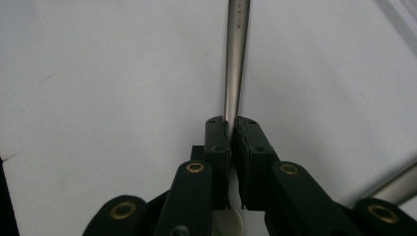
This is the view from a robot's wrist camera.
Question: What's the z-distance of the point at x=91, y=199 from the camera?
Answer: 0.102 m

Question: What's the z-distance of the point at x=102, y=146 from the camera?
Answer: 0.109 m

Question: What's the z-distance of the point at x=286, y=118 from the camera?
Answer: 0.116 m

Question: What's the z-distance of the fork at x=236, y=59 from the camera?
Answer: 0.119 m

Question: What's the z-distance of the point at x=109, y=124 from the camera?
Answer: 0.112 m

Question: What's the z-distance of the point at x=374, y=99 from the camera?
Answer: 0.120 m

